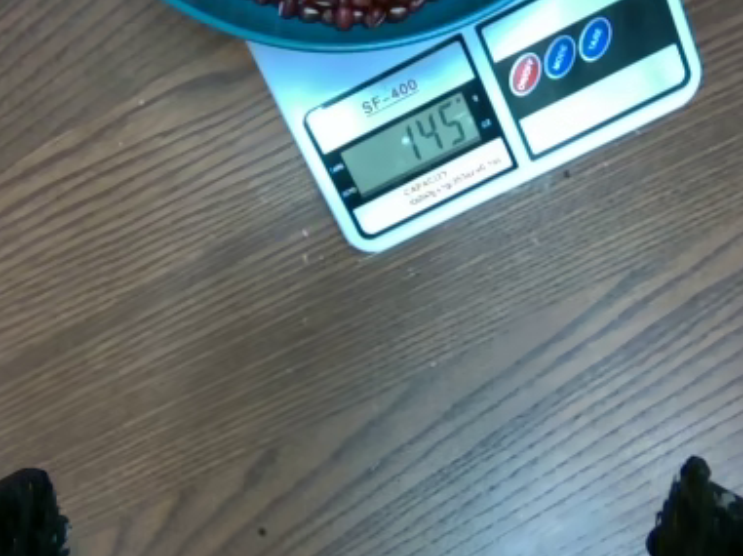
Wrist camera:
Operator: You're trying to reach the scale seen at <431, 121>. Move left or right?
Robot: right
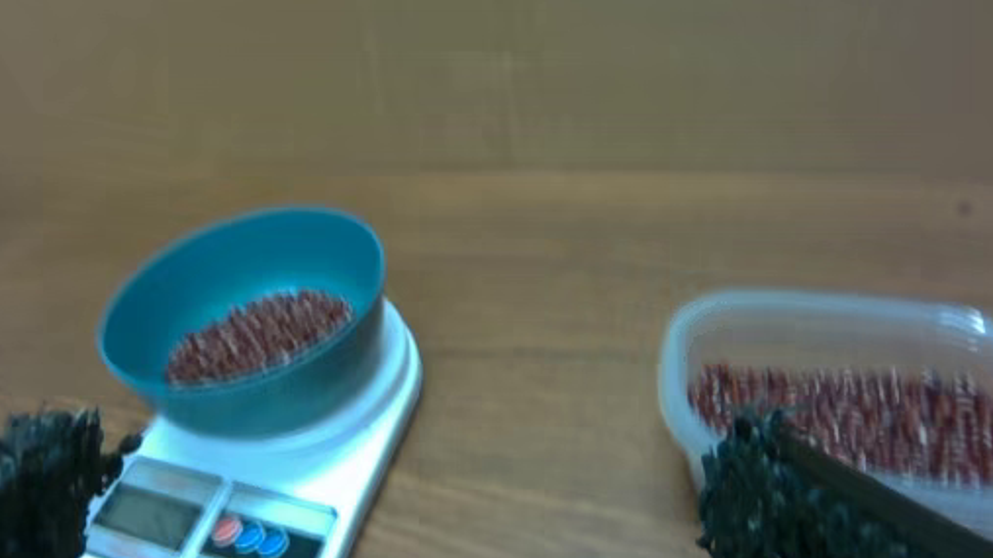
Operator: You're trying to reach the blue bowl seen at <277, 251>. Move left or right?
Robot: left
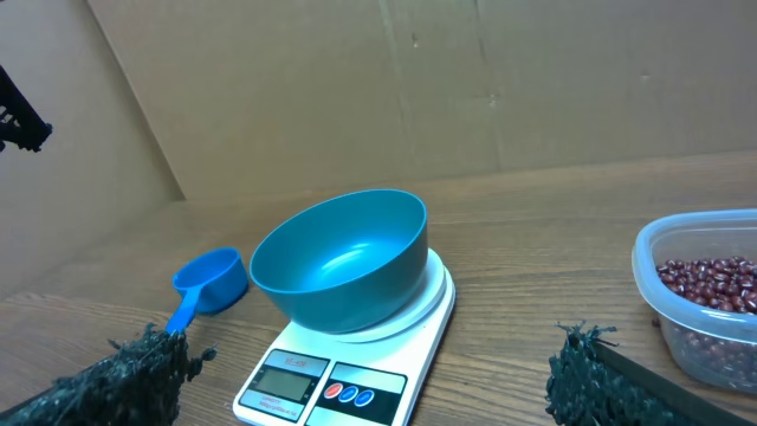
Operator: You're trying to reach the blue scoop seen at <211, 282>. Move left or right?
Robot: left
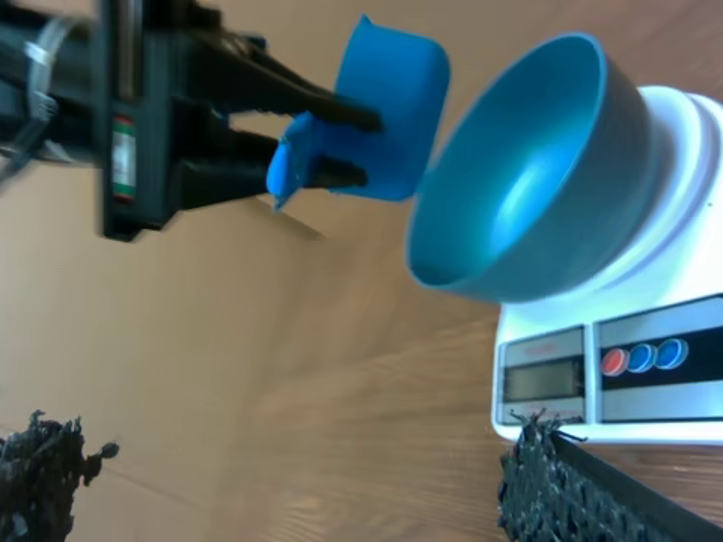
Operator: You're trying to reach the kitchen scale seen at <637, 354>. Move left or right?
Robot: right
